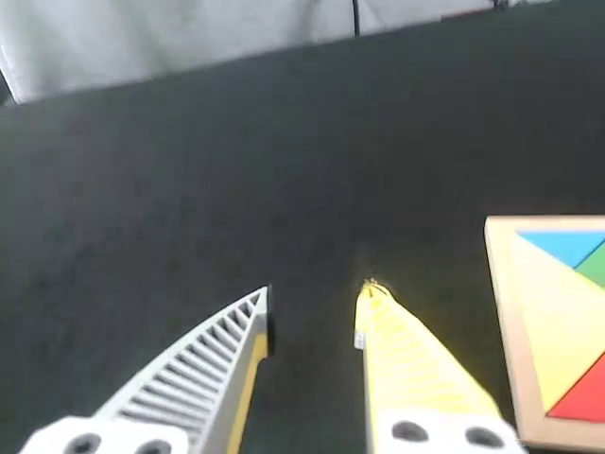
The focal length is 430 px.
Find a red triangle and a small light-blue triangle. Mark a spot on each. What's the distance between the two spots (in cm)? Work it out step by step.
Red triangle: at (582, 404), depth ≈ 18.3 cm
Small light-blue triangle: at (570, 248), depth ≈ 22.8 cm
Difference across the image ≈ 6.8 cm
Depth difference = 22.8 - 18.3 = 4.5 cm
Distance = sqrt(difference across the image^2 + depth difference^2) = sqrt(6.8^2 + 4.5^2) = 8.2 cm
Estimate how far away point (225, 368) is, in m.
0.093
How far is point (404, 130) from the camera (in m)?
0.325
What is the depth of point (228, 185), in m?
0.325
